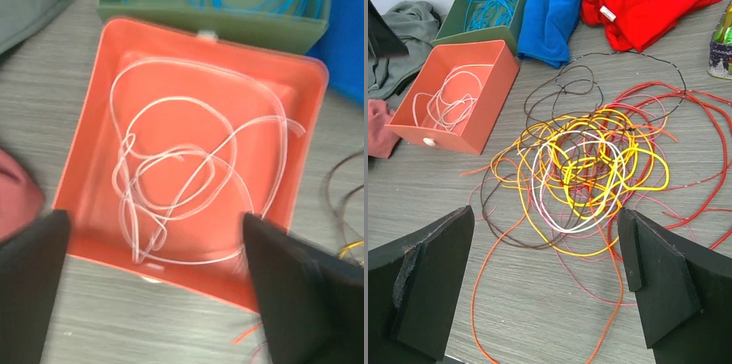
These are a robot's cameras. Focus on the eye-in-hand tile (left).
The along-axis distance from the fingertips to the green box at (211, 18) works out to 18 centimeters.
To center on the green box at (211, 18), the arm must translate right.
